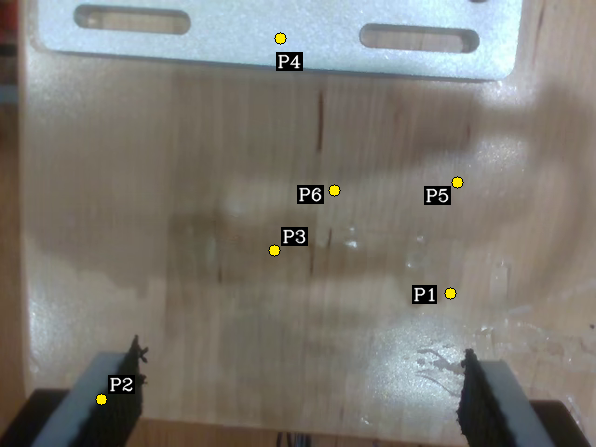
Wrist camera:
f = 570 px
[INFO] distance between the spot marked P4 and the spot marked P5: 3 in.
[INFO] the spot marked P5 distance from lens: 7 in.
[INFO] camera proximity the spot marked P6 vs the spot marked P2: The spot marked P2.
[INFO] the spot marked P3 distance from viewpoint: 7 in.
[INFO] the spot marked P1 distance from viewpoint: 7 in.
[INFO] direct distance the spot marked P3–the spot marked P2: 3 in.
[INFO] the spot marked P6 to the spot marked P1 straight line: 2 in.
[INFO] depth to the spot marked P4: 6 in.
